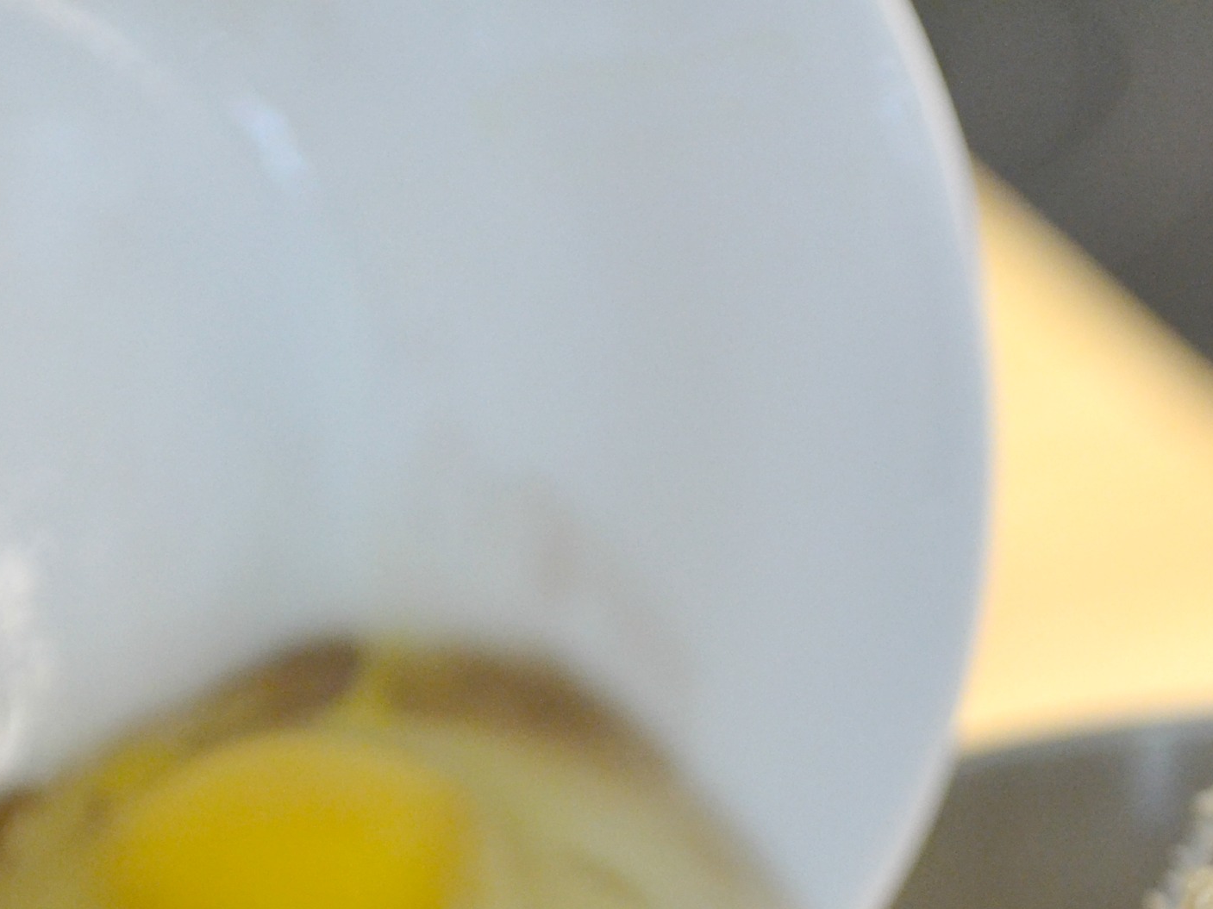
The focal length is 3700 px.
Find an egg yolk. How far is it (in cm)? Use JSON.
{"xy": [289, 856], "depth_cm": 36.5}
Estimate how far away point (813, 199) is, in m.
0.357
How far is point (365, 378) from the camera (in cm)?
38.7
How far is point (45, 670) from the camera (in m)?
0.371
